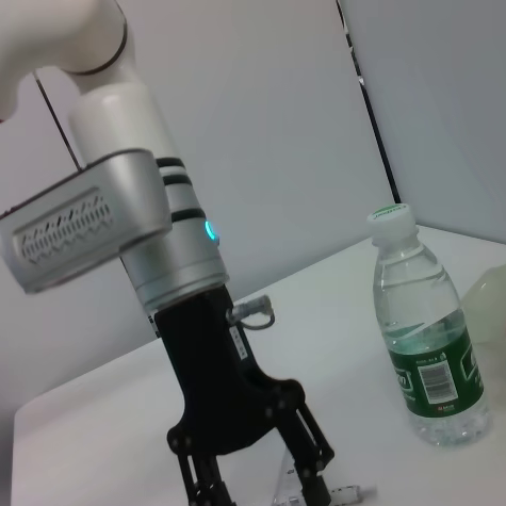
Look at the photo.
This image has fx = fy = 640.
Input: Is the bottle near (427,341) less than 10 cm wide?
[1] No
[2] Yes
Output: 2
Input: With respect to the picture, does the bottle near (427,341) head down or up to reach the ruler near (288,484)?
[1] down
[2] up
Output: 1
Input: To reach the ruler near (288,484), does the bottle near (427,341) need to go left or right, judging by the image?
[1] left
[2] right
Output: 1
